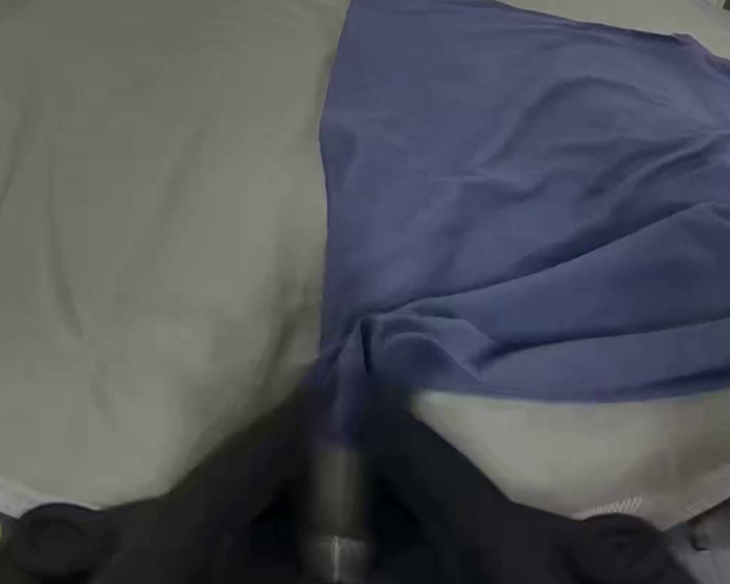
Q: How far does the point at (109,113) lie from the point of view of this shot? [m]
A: 0.262
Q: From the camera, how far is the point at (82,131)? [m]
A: 0.253
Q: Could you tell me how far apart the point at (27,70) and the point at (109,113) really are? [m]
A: 0.183
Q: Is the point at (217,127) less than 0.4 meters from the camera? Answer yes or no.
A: yes
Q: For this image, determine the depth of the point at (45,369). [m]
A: 0.175
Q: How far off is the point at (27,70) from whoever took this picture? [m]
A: 0.290
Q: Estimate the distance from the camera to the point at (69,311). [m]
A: 0.192
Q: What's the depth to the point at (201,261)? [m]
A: 0.211
